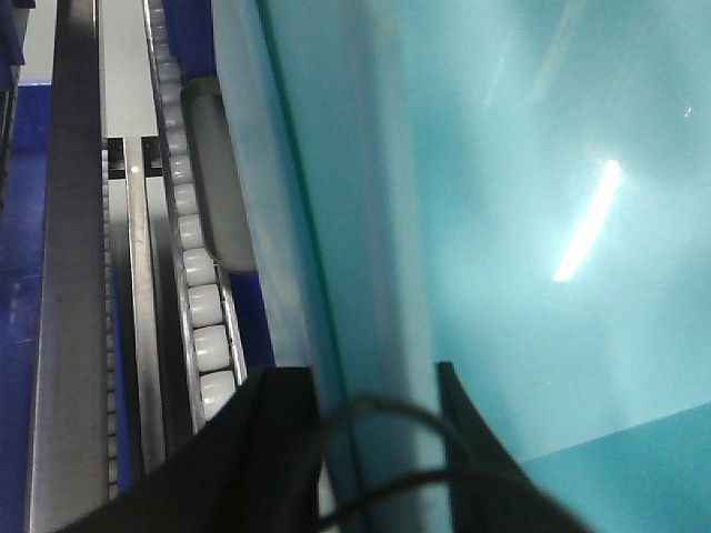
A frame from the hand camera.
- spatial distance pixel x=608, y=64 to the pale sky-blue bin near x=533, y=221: 7.1cm
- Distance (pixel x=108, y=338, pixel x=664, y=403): 30.9cm
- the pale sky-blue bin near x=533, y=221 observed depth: 22.4cm
